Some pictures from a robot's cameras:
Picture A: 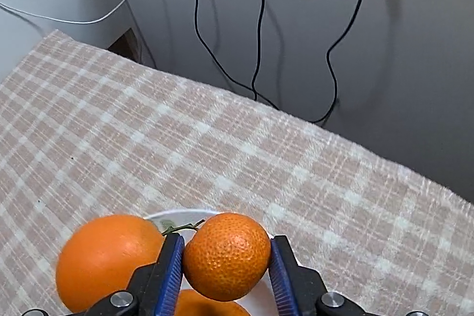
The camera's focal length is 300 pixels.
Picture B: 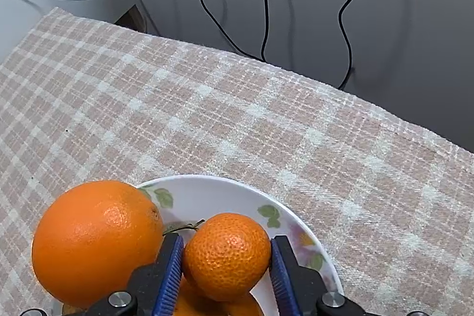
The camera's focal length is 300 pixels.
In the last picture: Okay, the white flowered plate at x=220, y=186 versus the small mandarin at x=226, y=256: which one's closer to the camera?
I'd say the small mandarin.

